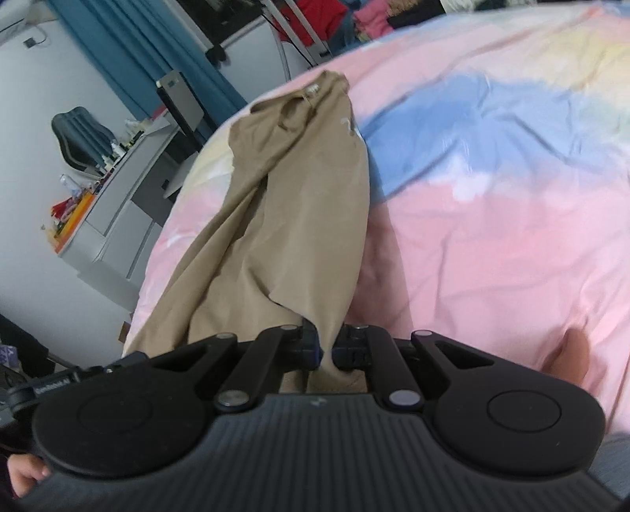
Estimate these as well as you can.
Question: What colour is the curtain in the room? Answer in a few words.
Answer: Teal blue

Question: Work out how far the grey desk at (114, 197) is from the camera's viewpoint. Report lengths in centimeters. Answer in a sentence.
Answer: The grey desk at (114, 197) appears at a camera distance of 109.8 cm.

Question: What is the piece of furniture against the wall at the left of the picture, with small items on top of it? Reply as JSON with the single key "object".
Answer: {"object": "desk"}

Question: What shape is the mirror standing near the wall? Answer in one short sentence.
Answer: The mirror is roughly oval with rounded edges.

